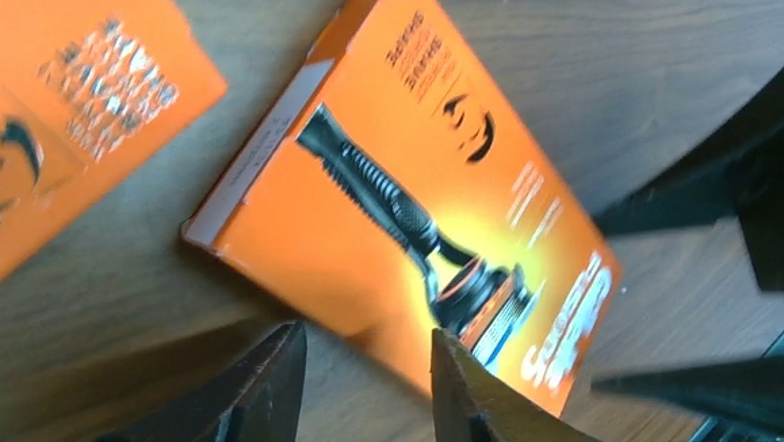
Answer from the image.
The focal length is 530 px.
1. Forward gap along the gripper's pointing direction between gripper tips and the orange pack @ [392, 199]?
About 3.6 cm.
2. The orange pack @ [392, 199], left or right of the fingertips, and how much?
Maybe 0.7 cm to the right.
